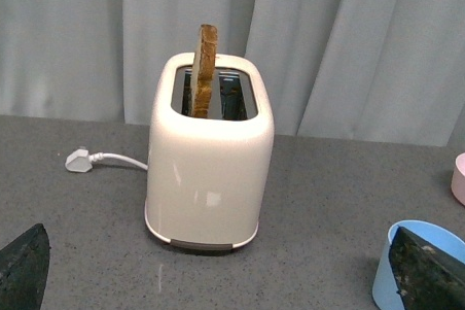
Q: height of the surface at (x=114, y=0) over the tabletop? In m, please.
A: Approximately 0.21 m
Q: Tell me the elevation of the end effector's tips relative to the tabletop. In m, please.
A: Approximately 0.28 m
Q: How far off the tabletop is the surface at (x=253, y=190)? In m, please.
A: Approximately 0.09 m
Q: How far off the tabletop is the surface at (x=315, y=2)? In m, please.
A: Approximately 0.23 m
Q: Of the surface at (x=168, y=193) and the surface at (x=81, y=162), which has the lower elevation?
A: The surface at (x=81, y=162)
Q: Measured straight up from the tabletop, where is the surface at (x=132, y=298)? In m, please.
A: Approximately 0.00 m
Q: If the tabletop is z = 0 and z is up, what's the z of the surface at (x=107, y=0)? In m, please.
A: Approximately 0.21 m
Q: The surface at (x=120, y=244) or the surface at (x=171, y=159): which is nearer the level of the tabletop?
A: The surface at (x=120, y=244)
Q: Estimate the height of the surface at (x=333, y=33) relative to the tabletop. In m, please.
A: Approximately 0.19 m
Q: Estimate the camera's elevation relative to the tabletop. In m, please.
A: Approximately 0.35 m
